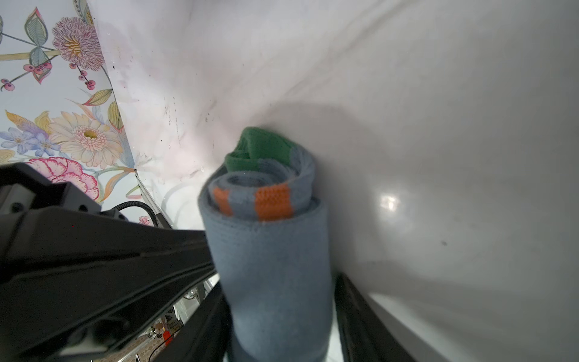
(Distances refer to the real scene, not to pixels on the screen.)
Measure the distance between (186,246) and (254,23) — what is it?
0.315ft

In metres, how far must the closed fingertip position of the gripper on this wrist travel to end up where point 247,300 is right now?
0.029

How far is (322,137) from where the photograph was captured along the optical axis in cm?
8.0

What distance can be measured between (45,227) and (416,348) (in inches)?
5.67

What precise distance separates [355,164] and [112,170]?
66.9cm

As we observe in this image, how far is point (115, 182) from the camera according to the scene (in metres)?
0.552

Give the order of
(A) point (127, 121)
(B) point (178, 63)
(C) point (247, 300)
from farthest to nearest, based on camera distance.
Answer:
(A) point (127, 121) → (B) point (178, 63) → (C) point (247, 300)

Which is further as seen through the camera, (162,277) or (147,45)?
(147,45)

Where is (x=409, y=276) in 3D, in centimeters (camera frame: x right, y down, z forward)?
(4.5, 3.5, 7.2)

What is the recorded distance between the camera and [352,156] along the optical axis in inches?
2.91

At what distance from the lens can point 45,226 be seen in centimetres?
7.3

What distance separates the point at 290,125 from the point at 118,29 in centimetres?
33.1

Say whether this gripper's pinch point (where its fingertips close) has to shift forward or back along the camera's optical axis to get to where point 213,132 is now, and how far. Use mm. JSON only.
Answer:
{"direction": "forward", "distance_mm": 53}

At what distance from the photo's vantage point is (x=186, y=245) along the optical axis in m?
0.090

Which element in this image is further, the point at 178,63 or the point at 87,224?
the point at 178,63

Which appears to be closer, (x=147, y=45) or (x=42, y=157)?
(x=147, y=45)

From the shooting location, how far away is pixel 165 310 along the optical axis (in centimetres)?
10.6

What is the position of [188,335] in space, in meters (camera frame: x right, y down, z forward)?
(-0.028, 0.047, 0.062)

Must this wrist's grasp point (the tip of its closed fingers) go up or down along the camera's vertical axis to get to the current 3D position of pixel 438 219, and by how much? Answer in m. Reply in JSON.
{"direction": "up", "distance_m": 0.037}

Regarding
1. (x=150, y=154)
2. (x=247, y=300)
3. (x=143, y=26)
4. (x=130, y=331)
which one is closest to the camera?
(x=247, y=300)

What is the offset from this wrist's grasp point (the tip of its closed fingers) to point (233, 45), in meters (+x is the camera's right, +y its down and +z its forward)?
(-0.024, -0.110, 0.008)

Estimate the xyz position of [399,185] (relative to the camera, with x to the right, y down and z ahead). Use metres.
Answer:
(0.038, 0.004, 0.065)

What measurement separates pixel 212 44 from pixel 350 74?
89 millimetres

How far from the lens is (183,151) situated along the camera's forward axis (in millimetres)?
210

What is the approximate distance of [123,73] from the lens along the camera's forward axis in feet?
1.053

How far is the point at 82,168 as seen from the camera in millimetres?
498
